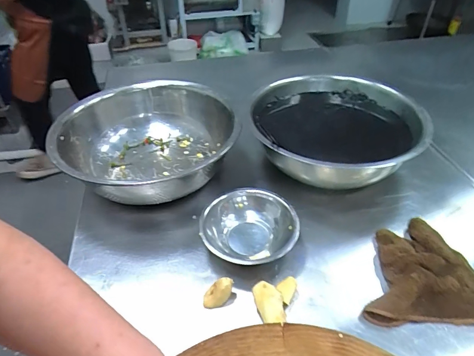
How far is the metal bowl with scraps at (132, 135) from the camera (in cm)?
74.2
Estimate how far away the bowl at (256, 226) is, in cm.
59.3
